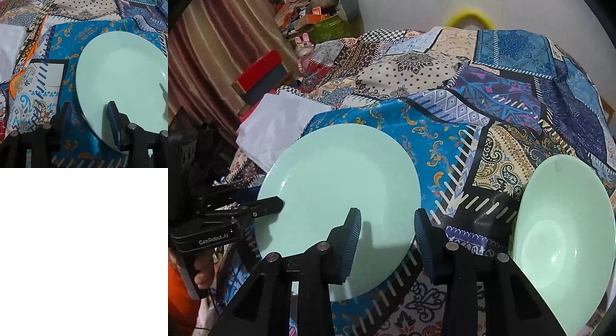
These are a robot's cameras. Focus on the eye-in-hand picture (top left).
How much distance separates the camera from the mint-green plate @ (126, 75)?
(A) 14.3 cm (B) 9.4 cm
(A)
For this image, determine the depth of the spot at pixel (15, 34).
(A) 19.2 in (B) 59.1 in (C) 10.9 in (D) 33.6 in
(C)
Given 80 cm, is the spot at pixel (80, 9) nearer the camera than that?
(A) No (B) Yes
(B)
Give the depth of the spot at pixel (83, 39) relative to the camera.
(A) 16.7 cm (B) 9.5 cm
(A)
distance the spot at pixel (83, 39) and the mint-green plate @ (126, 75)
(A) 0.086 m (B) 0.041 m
(A)
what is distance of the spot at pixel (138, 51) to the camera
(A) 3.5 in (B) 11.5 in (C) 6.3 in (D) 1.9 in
(C)
